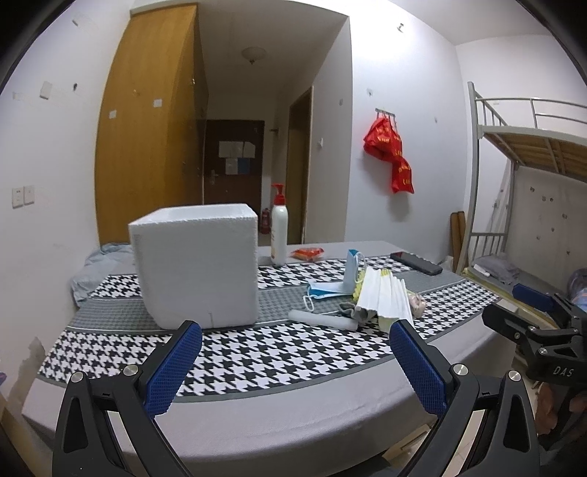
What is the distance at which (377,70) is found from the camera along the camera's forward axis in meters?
1.281

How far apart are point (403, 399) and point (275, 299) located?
0.907ft

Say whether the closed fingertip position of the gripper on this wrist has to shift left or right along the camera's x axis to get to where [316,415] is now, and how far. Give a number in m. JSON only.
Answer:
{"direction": "right", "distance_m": 0.021}

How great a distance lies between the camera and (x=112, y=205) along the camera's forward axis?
116.4cm

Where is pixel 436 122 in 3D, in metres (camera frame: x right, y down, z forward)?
(1.360, -1.281, 1.587)

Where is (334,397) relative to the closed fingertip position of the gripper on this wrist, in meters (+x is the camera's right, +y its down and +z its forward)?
(0.043, 0.118, 0.075)

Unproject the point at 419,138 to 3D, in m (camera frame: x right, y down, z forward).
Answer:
(1.096, -1.033, 1.584)

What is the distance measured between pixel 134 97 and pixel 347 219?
5.973 ft

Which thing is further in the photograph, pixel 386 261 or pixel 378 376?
pixel 386 261

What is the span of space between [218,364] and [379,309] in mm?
238

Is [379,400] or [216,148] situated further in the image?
[216,148]

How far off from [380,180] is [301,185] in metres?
1.519

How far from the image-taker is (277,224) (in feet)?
1.752

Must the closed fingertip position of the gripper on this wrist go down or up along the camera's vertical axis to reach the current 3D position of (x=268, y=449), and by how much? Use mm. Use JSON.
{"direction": "down", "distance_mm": 138}

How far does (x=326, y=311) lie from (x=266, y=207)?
152.51 inches

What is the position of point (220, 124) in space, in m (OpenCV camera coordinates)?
(-1.308, -2.301, 3.330)

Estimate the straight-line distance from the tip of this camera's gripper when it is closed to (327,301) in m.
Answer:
0.284

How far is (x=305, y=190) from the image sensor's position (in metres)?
2.477

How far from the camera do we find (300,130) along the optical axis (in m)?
2.659

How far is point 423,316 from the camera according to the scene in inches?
13.91

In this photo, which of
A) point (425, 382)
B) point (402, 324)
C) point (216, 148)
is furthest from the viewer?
point (216, 148)

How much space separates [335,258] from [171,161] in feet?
4.696

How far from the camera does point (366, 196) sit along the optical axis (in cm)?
160.7

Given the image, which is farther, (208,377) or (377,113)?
(377,113)

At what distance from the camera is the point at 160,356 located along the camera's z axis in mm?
73

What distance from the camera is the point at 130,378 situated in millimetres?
56

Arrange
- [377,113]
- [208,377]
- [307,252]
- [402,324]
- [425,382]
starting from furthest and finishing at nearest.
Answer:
1. [377,113]
2. [307,252]
3. [208,377]
4. [402,324]
5. [425,382]
